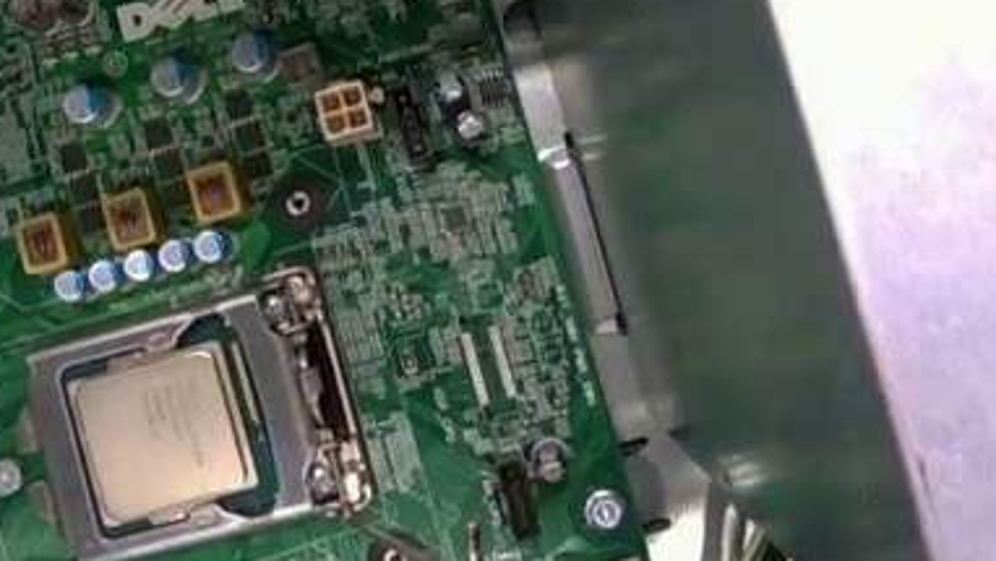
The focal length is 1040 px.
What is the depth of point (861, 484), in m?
0.080
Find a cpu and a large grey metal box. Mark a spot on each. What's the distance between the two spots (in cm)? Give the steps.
Cpu: at (160, 437), depth: about 20.6 cm
Large grey metal box: at (929, 136), depth: about 7.0 cm
Difference in the image plane: about 10.5 cm
Depth difference = 20.6 - 7.0 = 13.6 cm
Total distance = sqrt(difference in the image plane^2 + depth difference^2) = sqrt(10.5^2 + 13.6^2) = 17.2 cm
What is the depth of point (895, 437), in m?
0.070
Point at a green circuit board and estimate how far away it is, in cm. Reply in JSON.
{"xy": [149, 348], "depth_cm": 20.9}
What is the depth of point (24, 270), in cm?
21.4
